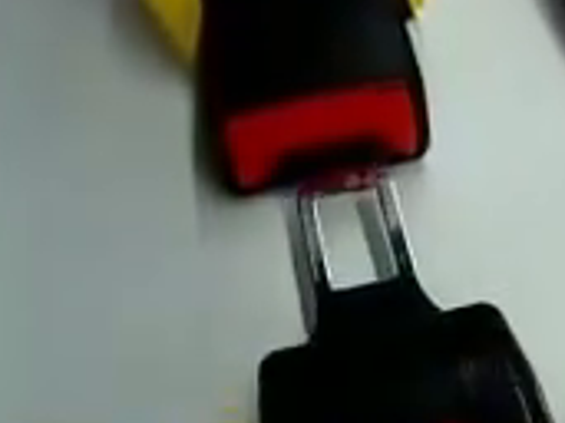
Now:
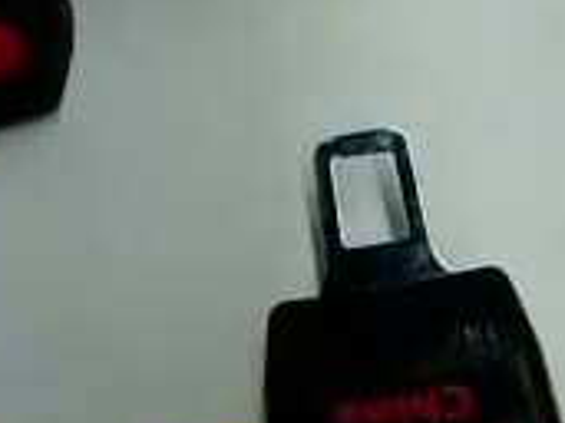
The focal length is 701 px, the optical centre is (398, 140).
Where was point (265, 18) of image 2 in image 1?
out of view
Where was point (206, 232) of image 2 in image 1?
out of view
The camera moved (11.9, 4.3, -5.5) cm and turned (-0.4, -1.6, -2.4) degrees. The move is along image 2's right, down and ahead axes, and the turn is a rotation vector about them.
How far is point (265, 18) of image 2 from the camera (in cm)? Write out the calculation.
Same point in image 1: out of view, so can't triangulate
Depth ≈ 20.4 cm
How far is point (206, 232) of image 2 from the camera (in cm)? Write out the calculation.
Same point in image 1: out of view, so can't triangulate
Depth ≈ 16.0 cm
